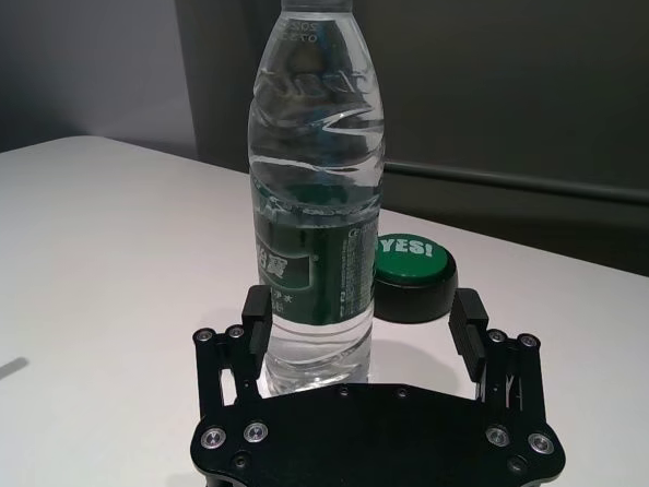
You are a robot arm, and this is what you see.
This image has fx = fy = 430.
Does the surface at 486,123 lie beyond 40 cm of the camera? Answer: yes
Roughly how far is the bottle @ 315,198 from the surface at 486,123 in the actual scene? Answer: 77.0 cm
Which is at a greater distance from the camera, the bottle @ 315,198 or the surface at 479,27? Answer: the surface at 479,27
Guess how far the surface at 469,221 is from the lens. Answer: 97.1 cm
